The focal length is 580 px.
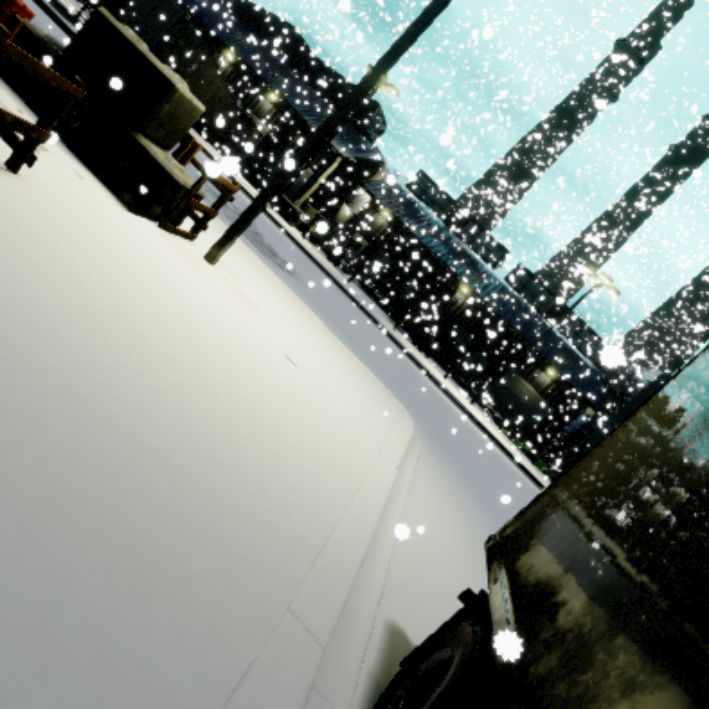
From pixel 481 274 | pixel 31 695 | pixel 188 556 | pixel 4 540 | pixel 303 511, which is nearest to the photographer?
pixel 31 695

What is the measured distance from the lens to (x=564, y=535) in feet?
12.6

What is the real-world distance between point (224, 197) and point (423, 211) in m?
39.9

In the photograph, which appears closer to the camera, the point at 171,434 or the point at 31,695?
the point at 31,695

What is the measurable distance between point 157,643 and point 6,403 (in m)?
1.50

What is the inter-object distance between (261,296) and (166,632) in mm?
8628

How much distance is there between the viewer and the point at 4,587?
7.27 ft

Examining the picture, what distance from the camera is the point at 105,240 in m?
6.38

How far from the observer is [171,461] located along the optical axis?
3.87 meters

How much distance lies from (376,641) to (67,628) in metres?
3.06

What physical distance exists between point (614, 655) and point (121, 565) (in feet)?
7.37

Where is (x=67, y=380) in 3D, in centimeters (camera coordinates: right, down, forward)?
(-186, 17, 364)

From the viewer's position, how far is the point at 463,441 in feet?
65.1

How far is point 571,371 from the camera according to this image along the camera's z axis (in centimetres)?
4286

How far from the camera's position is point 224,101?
122 ft

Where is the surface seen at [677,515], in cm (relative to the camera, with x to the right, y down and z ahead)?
(159, 80, 293)

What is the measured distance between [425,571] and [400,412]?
590cm

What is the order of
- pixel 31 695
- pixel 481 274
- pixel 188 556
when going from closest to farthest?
pixel 31 695 < pixel 188 556 < pixel 481 274

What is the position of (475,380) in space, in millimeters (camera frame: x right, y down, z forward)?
(8683, 1901, 42138)

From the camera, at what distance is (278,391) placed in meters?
7.04

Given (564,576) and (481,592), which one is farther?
(481,592)

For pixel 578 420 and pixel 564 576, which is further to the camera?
pixel 578 420

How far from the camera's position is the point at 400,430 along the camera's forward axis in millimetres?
10941
